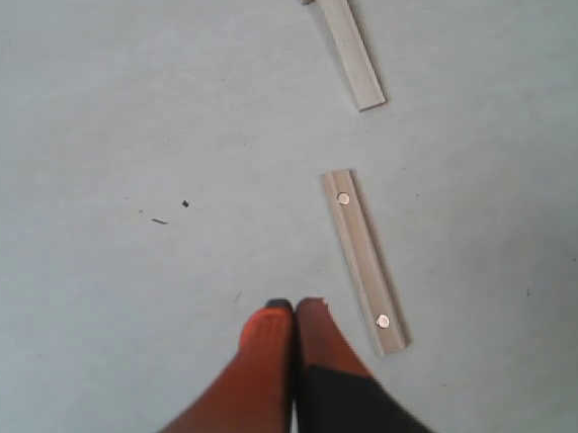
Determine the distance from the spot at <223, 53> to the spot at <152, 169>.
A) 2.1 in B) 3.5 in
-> B) 3.5 in
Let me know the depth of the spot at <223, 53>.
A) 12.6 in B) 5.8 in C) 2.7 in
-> A) 12.6 in
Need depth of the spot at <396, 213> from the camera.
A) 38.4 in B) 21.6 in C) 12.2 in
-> C) 12.2 in
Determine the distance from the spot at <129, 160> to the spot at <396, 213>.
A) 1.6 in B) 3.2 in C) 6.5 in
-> C) 6.5 in
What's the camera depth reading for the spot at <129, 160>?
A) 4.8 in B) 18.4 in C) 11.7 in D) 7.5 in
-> C) 11.7 in
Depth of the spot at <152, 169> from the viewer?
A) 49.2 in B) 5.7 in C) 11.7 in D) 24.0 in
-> C) 11.7 in
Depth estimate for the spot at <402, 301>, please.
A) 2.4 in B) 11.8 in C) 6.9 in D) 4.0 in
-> B) 11.8 in
